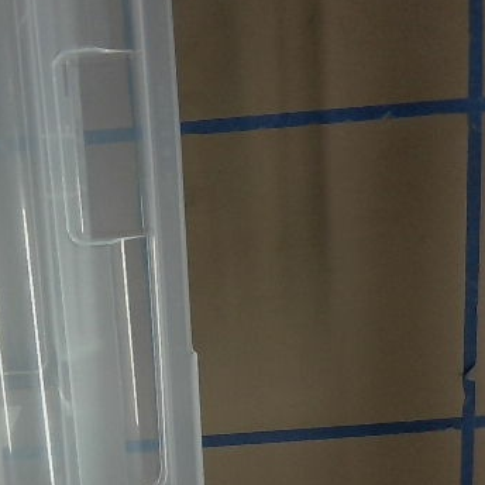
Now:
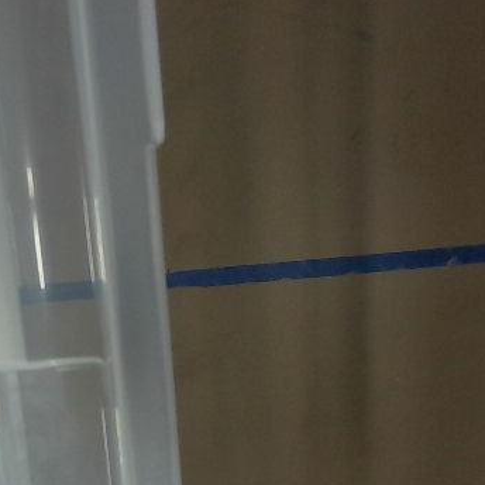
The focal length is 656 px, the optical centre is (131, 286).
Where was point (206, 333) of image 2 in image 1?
[203, 171]
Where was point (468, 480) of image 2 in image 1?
[408, 295]
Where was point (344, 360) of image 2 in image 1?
[308, 193]
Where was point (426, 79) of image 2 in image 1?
out of view
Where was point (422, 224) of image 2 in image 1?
[363, 87]
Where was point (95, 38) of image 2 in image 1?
out of view
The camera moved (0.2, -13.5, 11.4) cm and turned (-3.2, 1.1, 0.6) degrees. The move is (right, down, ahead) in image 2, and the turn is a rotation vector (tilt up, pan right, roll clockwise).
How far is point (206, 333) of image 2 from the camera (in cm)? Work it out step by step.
Match in image 1: (203, 171)
Lens distortion: small
Without the rotation = (203, 171) rotated by (3.2, -1.1, -0.6) degrees = (190, 132)
Shift in y = 132 - 333 = -201 px
Pixels from centre = 132 - 286 = -154 px
Depth = (focal length · move down - pixels from centre · move ahead) / shift = (656 · (-13.5) - (-154) · 11.4) / (-201) = (-8856 - (-1755.6)) / (-201) = -7100.4 / (-201) = 35.3 cm
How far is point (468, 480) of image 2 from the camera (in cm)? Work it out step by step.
Match in image 1: (408, 295)
Lens distortion: small
Without the rotation = (408, 295) rotated by (3.2, -1.1, -0.6) degrees = (393, 256)
Shift in y = 256 - 480 = -224 px
Pixels from centre = 256 - 286 = -30 px
Depth = (focal length · move down - pixels from centre · move ahead) / shift = (656 · (-13.5) - (-30) · 11.4) / (-224) = (-8856 - (-342)) / (-224) = -8514 / (-224) = 38.0 cm
